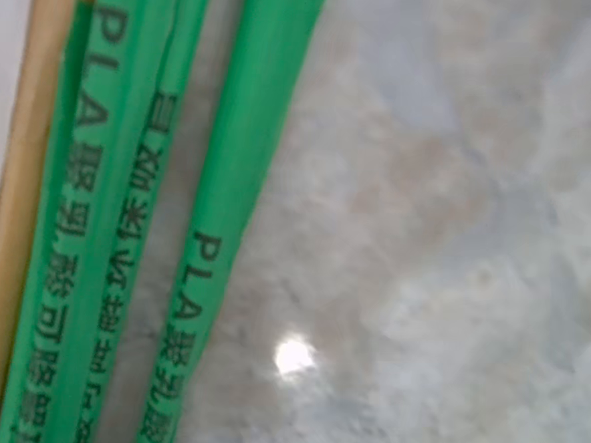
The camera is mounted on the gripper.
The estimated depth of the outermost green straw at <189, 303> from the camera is 7.3 centimeters.
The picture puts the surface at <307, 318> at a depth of 8.3 centimeters.
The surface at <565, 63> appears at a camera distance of 8.5 centimeters.
